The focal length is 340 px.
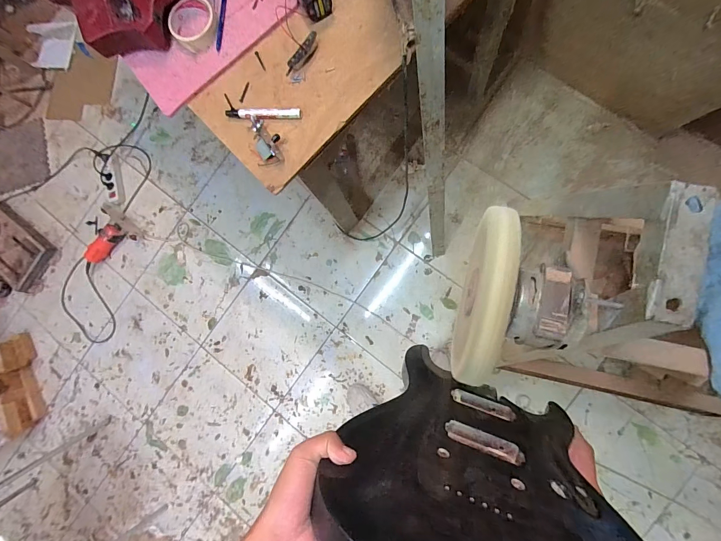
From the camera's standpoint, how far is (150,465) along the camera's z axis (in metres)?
1.338

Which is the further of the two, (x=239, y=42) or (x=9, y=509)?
(x=9, y=509)

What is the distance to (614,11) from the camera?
0.793 meters

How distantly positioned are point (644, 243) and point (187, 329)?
1.440 metres

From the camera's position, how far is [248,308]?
1.337 meters

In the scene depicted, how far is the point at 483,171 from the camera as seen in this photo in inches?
48.84

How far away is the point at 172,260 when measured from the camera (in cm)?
139.7

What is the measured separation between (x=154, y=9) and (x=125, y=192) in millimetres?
1030

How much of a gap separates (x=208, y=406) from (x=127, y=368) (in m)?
0.385

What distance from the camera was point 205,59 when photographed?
64.2cm

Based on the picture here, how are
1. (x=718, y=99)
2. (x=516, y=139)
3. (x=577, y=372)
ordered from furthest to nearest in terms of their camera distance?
(x=516, y=139), (x=577, y=372), (x=718, y=99)

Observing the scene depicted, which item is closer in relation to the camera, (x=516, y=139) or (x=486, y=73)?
(x=486, y=73)

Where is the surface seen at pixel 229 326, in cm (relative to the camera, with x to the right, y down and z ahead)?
(-51.7, 22.1, 133.8)

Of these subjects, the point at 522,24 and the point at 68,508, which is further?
the point at 68,508

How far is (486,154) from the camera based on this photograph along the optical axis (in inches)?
49.02

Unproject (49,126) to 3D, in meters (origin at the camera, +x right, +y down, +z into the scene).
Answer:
(-1.376, -0.638, 1.494)

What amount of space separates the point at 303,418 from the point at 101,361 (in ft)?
2.899

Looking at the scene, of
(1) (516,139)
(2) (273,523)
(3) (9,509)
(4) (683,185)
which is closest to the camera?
(2) (273,523)

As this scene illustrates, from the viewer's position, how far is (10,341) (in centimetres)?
135.1

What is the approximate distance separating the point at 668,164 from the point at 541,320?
3.664 feet

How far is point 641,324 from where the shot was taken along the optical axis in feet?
1.249

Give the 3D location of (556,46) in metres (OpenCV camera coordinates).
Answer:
(0.596, -0.682, 1.030)

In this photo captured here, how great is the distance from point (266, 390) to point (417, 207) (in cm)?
90.3
